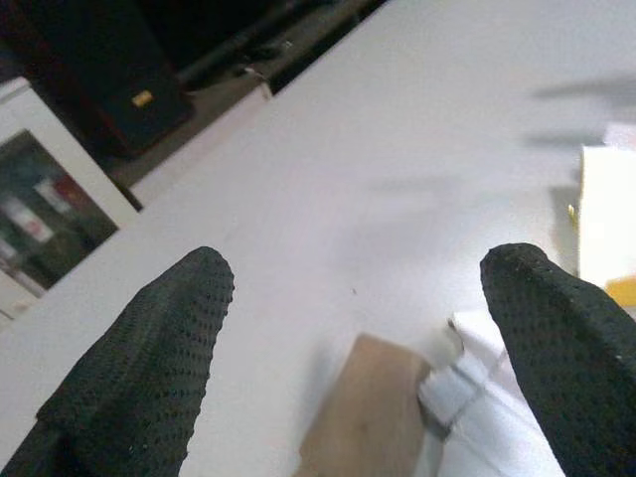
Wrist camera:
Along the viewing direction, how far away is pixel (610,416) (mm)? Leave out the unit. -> 60
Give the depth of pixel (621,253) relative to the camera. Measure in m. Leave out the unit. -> 0.227
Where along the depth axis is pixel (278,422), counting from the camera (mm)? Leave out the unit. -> 258
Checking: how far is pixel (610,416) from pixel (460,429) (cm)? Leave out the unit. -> 17.2
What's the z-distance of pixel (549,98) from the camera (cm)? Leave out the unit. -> 40.1
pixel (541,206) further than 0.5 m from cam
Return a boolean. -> false
